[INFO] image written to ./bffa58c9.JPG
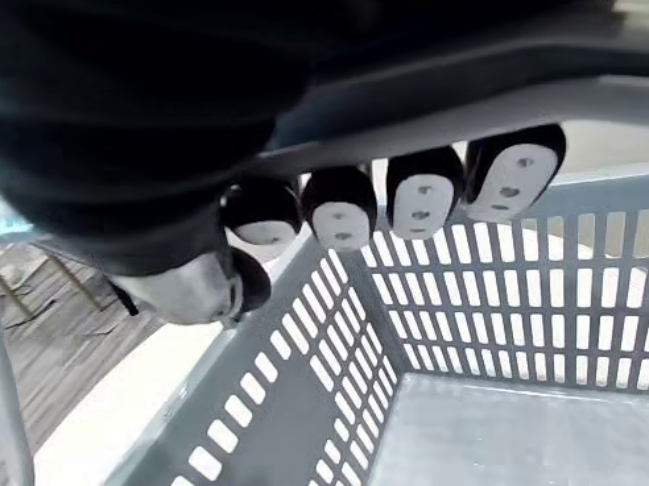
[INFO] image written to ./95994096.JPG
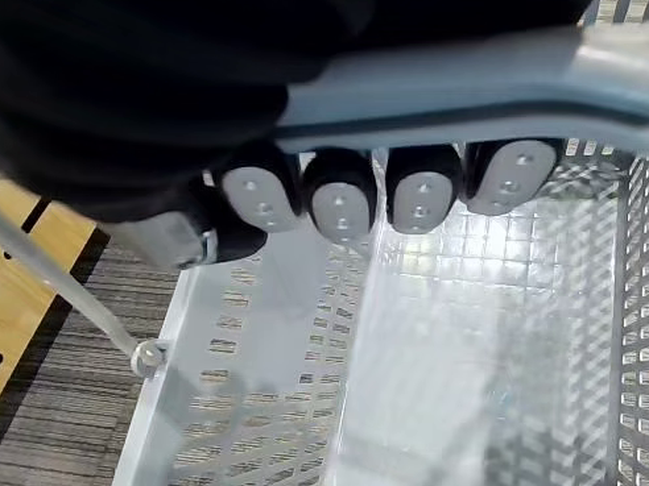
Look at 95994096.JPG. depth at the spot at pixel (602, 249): 0.29 m.
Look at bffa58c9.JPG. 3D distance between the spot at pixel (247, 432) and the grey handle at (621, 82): 0.22 m.
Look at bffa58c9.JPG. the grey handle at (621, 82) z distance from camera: 0.06 m.
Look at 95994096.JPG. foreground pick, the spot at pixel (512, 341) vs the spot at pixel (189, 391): The spot at pixel (189, 391).
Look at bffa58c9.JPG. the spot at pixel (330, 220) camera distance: 0.09 m.
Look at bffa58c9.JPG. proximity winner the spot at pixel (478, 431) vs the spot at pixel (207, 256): The spot at pixel (207, 256).
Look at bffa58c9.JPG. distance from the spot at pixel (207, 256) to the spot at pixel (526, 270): 0.23 m.
